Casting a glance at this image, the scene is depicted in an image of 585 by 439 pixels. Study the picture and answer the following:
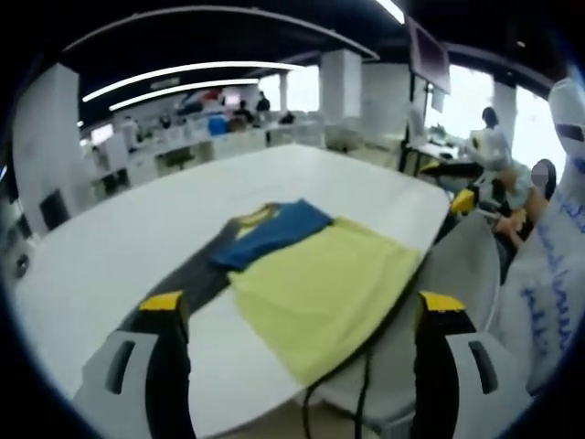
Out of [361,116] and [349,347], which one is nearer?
[349,347]

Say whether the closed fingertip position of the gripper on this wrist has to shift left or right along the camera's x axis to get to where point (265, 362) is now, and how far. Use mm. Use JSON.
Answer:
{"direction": "left", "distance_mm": 47}

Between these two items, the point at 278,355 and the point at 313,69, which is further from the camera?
the point at 313,69

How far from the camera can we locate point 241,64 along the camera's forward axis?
13.326ft

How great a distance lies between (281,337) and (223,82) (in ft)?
23.139

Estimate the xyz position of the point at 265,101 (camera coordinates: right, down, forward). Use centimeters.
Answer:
(-83.4, -270.8, 405.6)

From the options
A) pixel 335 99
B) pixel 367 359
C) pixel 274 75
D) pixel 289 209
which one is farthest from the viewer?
pixel 274 75

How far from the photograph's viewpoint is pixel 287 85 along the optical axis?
5352mm

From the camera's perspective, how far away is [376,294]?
0.316 m

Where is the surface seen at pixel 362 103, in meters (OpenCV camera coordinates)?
(1.720, -3.048, 4.569)

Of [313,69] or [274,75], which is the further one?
[274,75]

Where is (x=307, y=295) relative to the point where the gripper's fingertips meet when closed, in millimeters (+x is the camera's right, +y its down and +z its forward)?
(15, 94, 198)

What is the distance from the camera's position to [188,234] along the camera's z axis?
47.2 centimetres

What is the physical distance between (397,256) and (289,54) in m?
5.954

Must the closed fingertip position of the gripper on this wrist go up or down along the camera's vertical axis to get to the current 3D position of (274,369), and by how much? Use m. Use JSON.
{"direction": "down", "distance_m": 0.168}

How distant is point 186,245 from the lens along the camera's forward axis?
43.4cm

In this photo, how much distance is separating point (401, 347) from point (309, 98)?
601.2 centimetres

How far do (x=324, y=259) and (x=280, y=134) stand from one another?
2.885 m

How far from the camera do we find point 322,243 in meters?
0.448

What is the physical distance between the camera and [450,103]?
263.3cm

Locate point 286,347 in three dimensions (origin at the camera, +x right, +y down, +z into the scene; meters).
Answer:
(-0.020, 0.197, 0.236)

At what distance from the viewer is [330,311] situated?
11.52 inches

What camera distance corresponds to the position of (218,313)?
284mm

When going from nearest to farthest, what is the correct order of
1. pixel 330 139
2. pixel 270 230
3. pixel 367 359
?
pixel 367 359, pixel 270 230, pixel 330 139

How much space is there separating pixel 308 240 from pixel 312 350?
267 mm

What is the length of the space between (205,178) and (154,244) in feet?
1.589

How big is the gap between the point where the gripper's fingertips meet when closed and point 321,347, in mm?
187
